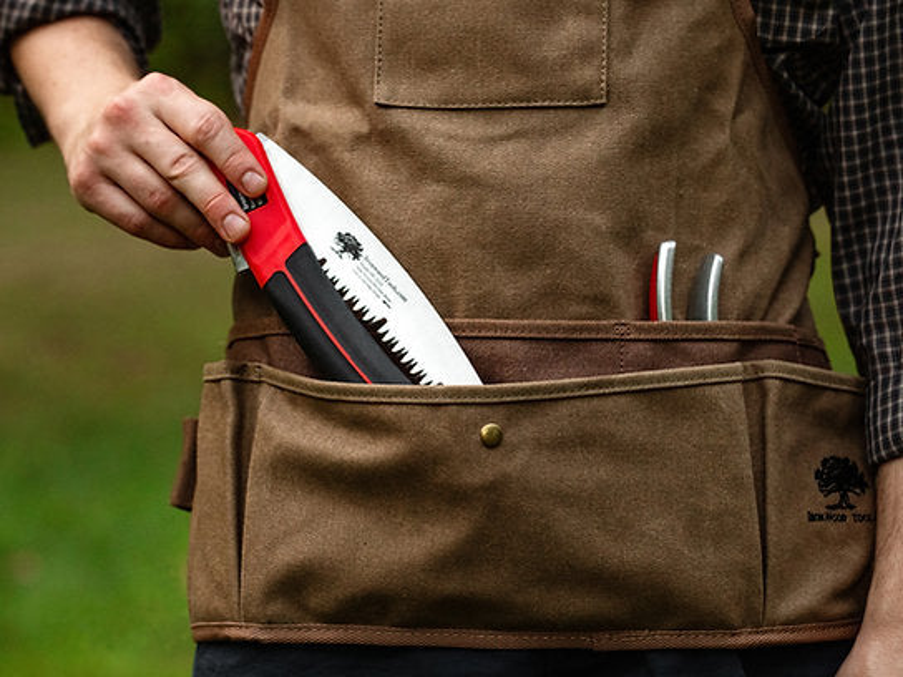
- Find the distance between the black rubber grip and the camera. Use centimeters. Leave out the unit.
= 112.0
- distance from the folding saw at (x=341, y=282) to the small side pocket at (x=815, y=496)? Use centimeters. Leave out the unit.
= 31.9
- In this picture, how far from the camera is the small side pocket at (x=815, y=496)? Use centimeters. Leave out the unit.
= 113.3
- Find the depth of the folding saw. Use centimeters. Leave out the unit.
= 112.8
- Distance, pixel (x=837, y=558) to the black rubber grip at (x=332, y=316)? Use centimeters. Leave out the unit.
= 34.1
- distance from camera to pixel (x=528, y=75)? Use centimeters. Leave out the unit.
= 112.4
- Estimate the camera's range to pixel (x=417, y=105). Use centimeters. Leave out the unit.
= 113.0
